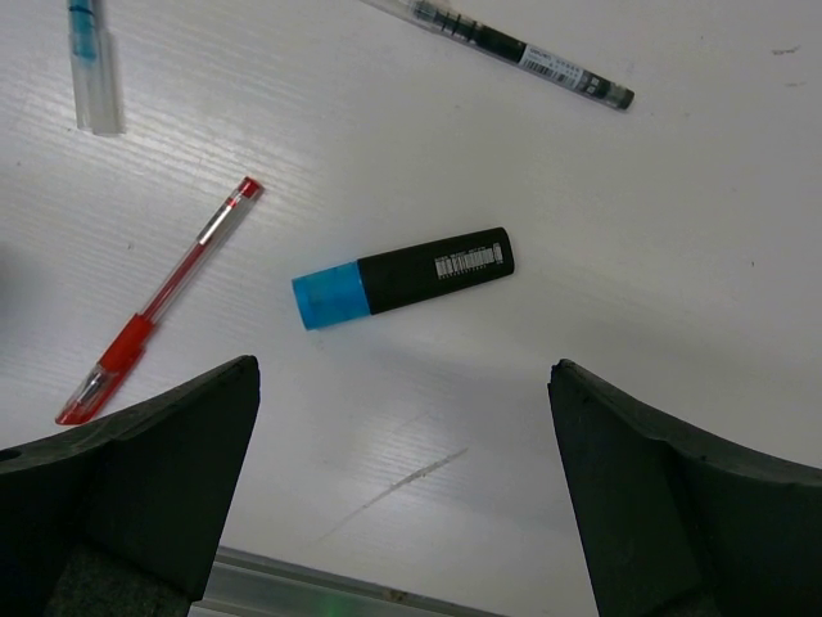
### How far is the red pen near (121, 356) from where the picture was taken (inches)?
9.3 inches.

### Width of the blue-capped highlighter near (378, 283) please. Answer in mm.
25 millimetres.

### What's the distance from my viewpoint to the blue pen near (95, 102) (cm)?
22.7 centimetres.

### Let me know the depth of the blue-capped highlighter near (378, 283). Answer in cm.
23.5 centimetres.

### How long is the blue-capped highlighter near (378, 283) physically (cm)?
10.5 centimetres.

